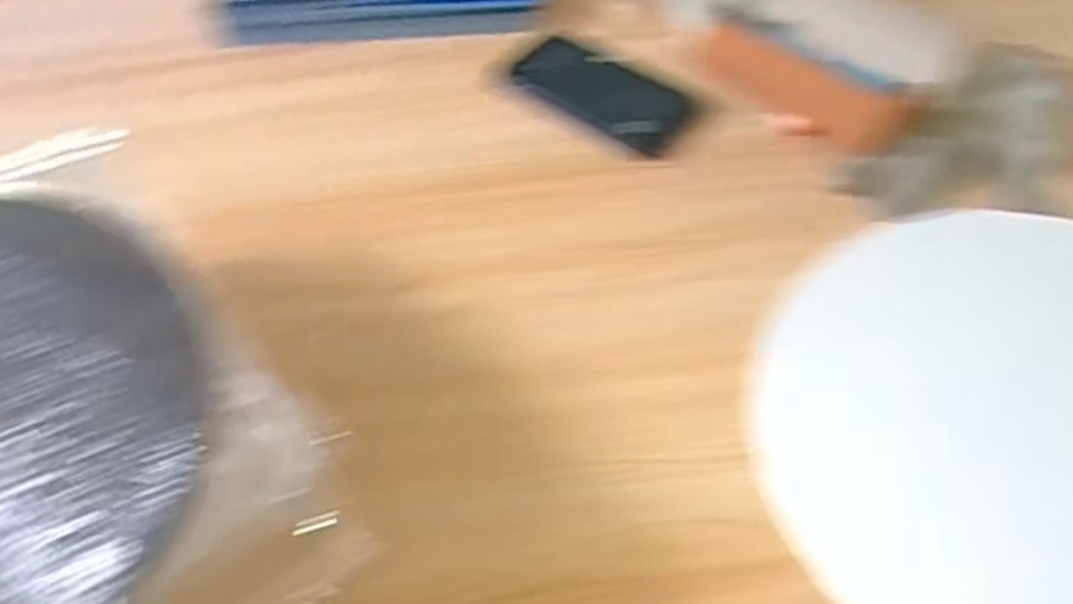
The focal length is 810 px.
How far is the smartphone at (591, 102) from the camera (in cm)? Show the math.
Edge pixels: (529, 50), (681, 134)
True size across the view ≈ 13.1 cm
Size in pixels = √((681 - 529)² + (134 - 50)²) = 174 px
Depth = focal length × true size / size in pixels = 810 × 13.1 / 174 = 61.0 cm
